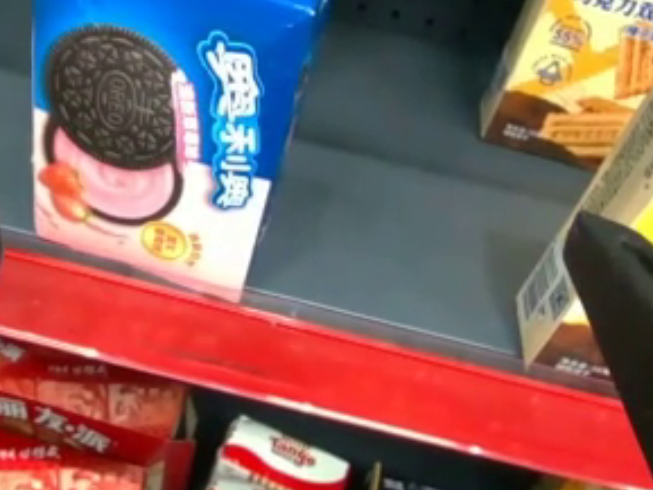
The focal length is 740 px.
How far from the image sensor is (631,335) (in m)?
0.107

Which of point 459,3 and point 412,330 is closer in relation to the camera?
point 412,330

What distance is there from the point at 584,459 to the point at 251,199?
0.202m

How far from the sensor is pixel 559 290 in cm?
32.8

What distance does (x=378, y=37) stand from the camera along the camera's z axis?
1.775ft

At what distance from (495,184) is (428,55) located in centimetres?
14.1

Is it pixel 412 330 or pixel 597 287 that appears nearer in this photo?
pixel 597 287

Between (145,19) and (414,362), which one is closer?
(145,19)

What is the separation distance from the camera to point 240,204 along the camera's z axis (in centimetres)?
28.9

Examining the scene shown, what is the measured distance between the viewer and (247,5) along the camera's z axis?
0.238 meters

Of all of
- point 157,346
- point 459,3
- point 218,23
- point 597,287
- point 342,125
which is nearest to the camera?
point 597,287

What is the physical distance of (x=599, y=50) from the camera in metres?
0.434

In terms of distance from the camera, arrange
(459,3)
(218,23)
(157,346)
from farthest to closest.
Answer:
(459,3), (157,346), (218,23)

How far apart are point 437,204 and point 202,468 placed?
0.397 m

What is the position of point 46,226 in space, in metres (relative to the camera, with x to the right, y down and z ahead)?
(-0.123, -0.008, 0.312)

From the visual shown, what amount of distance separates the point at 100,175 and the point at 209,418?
1.379 ft

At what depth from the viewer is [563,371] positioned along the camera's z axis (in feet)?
1.118

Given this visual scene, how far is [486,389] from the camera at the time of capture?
343mm

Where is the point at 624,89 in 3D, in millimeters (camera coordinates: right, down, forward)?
(170, -90, 448)

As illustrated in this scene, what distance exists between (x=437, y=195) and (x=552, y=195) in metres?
0.075

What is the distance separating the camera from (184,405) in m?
0.647

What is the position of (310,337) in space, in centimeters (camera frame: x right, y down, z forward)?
(-0.8, 4.1, 32.9)

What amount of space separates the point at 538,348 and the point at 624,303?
23.6cm
